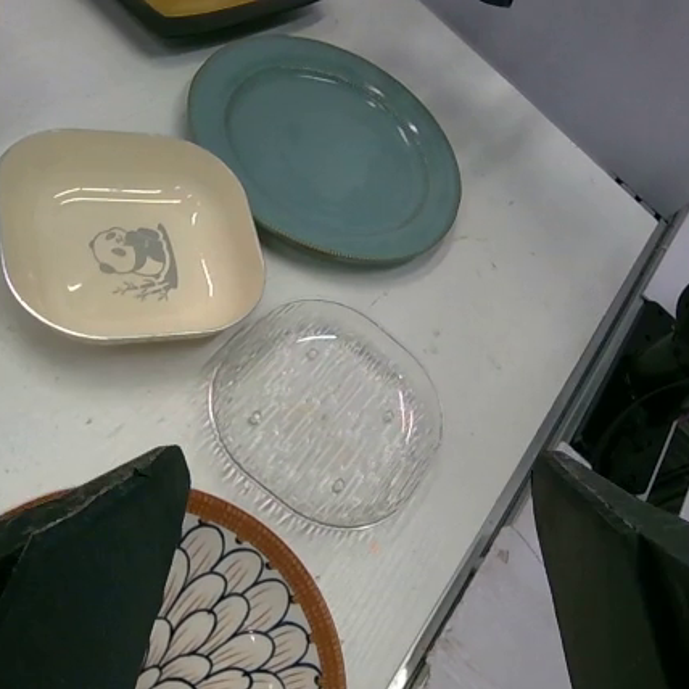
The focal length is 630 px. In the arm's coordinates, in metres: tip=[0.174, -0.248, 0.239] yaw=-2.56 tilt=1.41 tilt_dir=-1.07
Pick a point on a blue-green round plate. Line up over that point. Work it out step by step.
Blue-green round plate: pixel (346, 168)
Spot straight below the gripper: (190, 612)
Error right in the image ≈ 0.069 m
Error up in the image ≈ 0.342 m
Image right, in the arm's axes = (cos(yaw), sin(yaw)) = (cos(-2.56), sin(-2.56)) = (-0.836, -0.549)
Image up, in the arm's axes = (-sin(yaw), cos(yaw)) = (0.549, -0.836)
Move = error right × image right + error up × image up = 0.069 × (-0.836, -0.549) + 0.342 × (0.549, -0.836) = (0.130, -0.324) m
Target = tip + move = (0.174, -0.248) + (0.130, -0.324) = (0.304, -0.572) m
Distance to move = √(0.130² + (-0.324)²) = 0.349 m
Lined up to begin with (within 0.02 m)? 0.349 ≥ 0.02, so no
